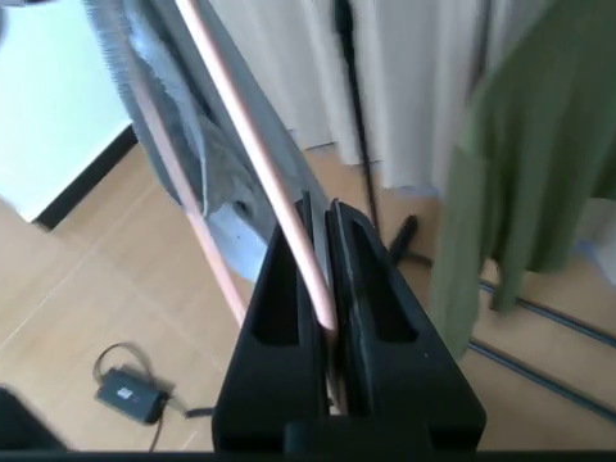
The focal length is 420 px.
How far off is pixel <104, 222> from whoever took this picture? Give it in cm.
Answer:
Somewhere near 158.2 cm.
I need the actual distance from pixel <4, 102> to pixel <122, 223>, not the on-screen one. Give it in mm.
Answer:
I'd say 612 mm.
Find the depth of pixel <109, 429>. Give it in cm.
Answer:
It's about 123.6 cm away.
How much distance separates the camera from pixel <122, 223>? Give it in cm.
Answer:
Estimated at 155.1 cm.
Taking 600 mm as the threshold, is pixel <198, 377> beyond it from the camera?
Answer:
Yes.
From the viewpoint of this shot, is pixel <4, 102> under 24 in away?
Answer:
No.
